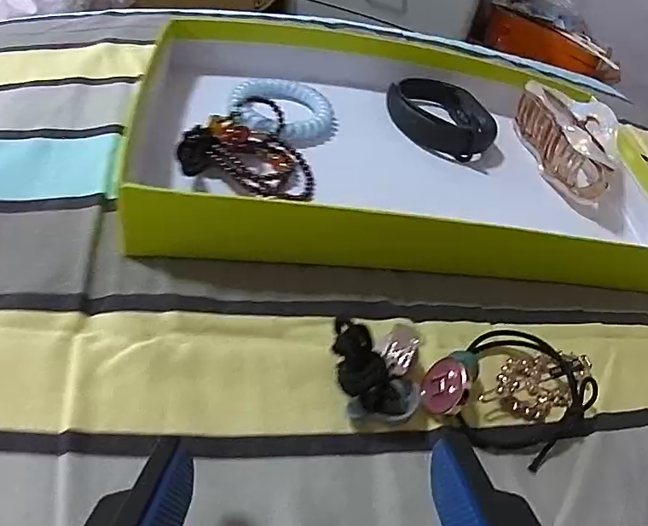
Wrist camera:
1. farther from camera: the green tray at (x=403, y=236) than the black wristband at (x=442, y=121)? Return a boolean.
False
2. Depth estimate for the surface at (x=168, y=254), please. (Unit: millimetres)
It's roughly 187mm from the lens.
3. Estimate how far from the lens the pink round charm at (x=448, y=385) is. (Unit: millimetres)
165mm, roughly.
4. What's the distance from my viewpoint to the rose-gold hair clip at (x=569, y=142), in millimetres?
Close to 257mm.
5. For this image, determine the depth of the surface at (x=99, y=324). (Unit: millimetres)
It's about 164mm away.
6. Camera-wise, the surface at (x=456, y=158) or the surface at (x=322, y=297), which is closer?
Should be the surface at (x=322, y=297).
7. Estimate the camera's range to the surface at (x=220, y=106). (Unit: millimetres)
About 259mm from the camera.
